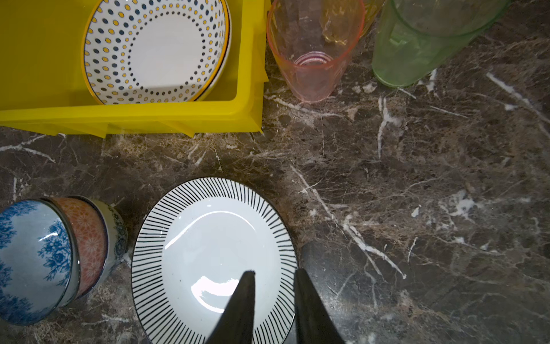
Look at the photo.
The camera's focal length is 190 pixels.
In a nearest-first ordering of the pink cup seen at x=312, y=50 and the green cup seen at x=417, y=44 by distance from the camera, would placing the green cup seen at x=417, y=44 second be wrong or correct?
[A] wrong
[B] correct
A
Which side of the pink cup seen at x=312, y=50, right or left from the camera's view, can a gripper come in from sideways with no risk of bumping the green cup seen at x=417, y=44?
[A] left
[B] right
A
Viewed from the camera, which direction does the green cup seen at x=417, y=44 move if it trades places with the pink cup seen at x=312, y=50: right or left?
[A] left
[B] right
A
